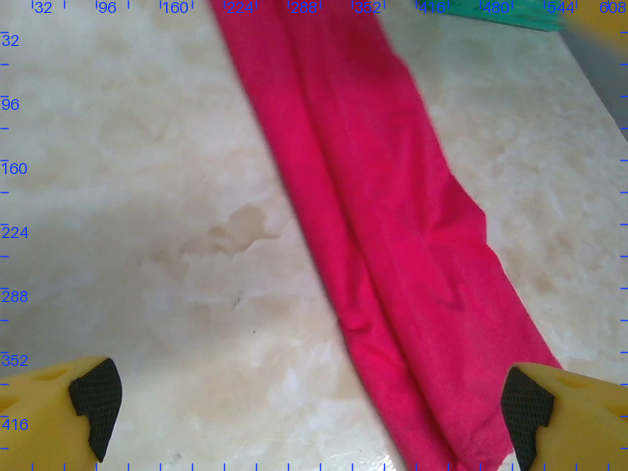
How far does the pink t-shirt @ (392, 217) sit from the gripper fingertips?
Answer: 20.4 cm.
